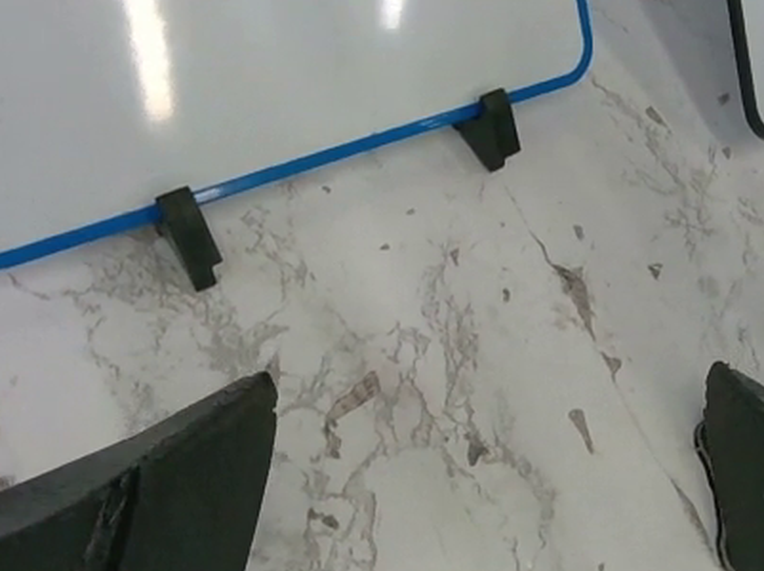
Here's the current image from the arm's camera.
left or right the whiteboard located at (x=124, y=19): left
